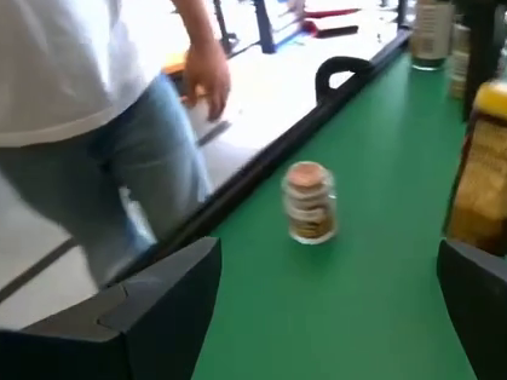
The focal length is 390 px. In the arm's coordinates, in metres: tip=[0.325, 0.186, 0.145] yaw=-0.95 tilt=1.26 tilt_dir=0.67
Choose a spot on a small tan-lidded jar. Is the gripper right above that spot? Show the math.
Small tan-lidded jar: pixel (309, 183)
Spot straight below the gripper: below the image
Offset right in the image ≈ -0.013 m
Offset up in the image ≈ 0.158 m
Image right, in the arm's axes = (cos(yaw), sin(yaw)) = (cos(-0.95), sin(-0.95)) = (0.582, -0.813)
Image up, in the arm's axes = (-sin(yaw), cos(yaw)) = (0.813, 0.582)
Move = offset right × image right + offset up × image up = -0.013 × (0.582, -0.813) + 0.158 × (0.813, 0.582) = (0.121, 0.103) m
New position = tip + move = (0.325, 0.186) + (0.121, 0.103) = (0.446, 0.289) m
Distance to move = √(0.121² + 0.103²) = 0.159 m
Lined up (within 0.02 m)? 0.159 ≥ 0.02, so no
